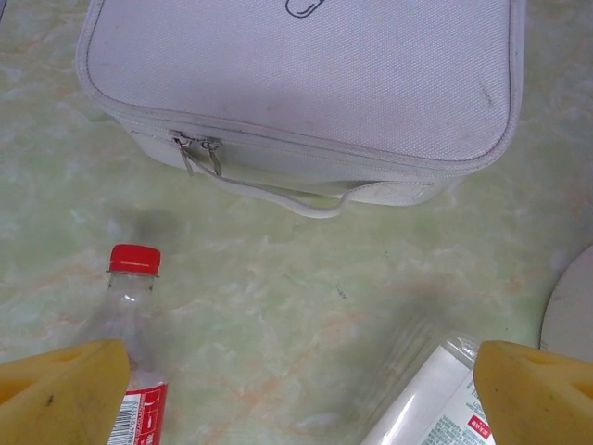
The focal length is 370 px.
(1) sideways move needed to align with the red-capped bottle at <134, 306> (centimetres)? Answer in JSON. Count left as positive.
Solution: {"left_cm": 12.0}
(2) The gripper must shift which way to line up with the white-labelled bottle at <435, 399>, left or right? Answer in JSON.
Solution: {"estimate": "right"}
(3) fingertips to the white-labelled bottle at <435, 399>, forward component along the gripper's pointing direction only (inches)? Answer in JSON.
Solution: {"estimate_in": 2.6}
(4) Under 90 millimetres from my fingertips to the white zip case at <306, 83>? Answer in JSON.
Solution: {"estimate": false}
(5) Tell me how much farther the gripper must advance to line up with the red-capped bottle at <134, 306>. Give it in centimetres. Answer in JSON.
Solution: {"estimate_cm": 12.7}
